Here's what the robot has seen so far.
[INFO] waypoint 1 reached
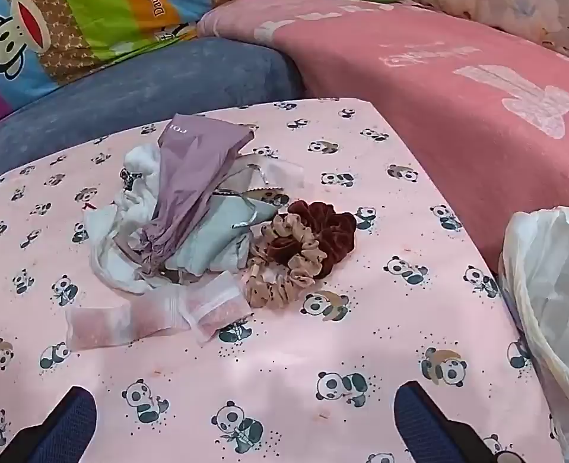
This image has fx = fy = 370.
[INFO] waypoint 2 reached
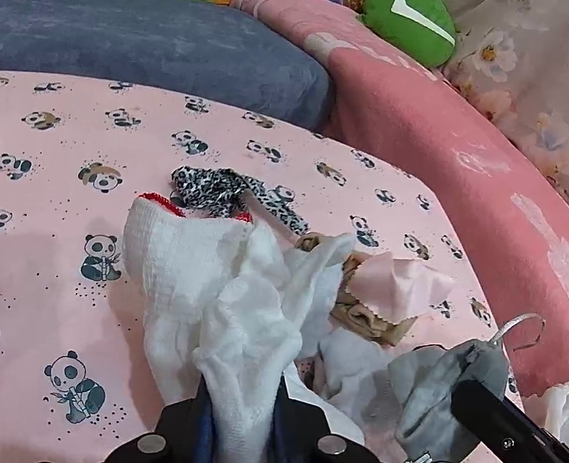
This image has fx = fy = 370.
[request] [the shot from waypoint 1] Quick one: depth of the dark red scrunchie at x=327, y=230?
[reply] Looks like 0.292 m.
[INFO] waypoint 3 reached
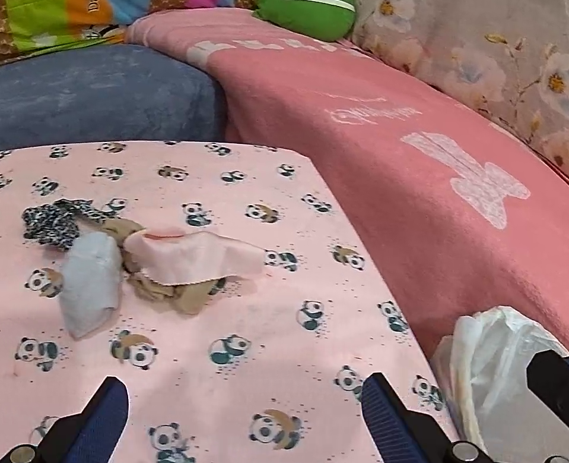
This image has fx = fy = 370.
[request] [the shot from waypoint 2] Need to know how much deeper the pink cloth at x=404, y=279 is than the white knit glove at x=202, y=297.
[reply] The pink cloth at x=404, y=279 sits 0.101 m further back.
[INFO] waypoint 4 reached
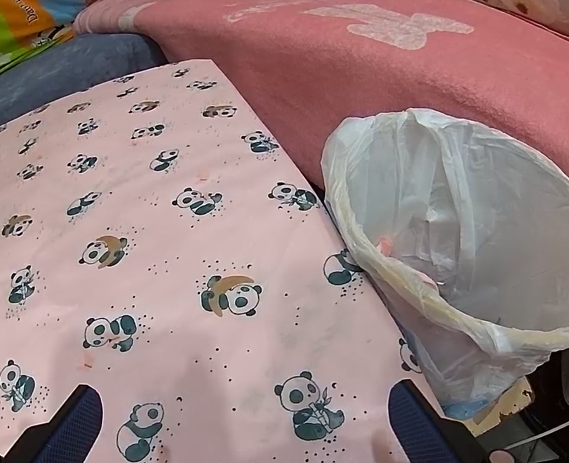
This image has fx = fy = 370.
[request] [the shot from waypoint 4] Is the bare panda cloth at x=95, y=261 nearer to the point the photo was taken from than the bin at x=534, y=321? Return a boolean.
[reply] true
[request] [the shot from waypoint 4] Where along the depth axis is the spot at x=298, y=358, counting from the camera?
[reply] The camera is 0.177 m from the spot at x=298, y=358.
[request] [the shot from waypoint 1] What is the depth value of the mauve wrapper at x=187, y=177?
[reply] It's about 0.259 m away.
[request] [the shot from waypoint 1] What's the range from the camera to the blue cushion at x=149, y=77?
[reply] Its depth is about 0.763 m.
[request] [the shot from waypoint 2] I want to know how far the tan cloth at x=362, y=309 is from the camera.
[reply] Close to 0.225 m.
